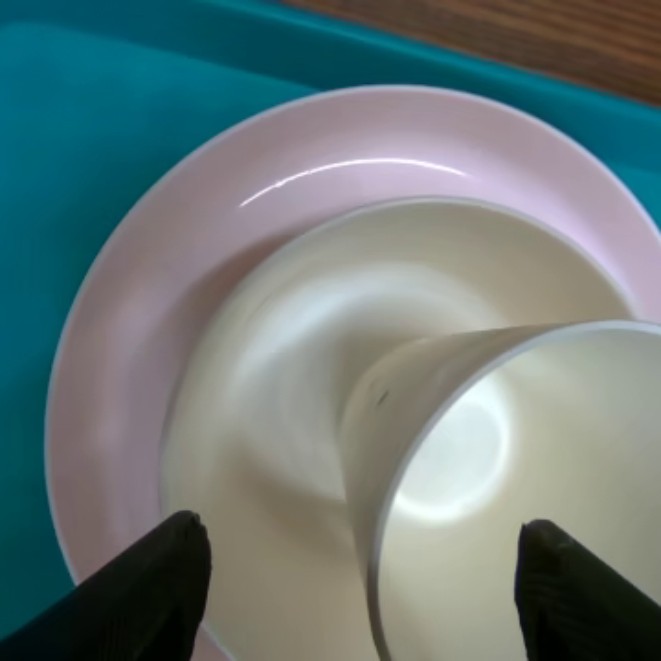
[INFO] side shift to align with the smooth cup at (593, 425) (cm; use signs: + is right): +5.7
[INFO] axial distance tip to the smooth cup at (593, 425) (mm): 51
